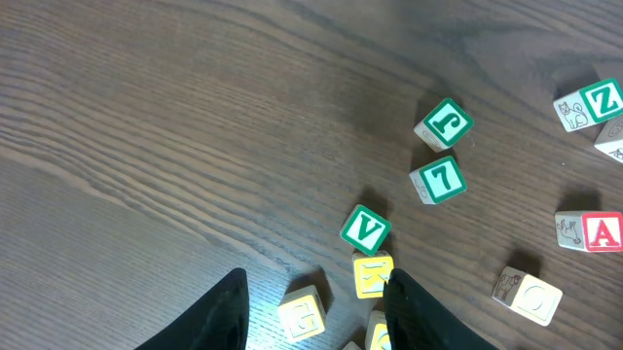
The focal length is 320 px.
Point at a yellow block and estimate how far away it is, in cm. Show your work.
Location: (373, 275)
Edges: (373, 257), (373, 297)
Span in the image = 297 - 257 = 40 px
Real span ≈ 3.1 cm
Depth = focal length * real span / span in the image = 320 * 3.1 / 40 = 24.8 cm
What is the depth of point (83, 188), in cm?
29.6
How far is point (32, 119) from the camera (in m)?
0.305
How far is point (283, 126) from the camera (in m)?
0.290
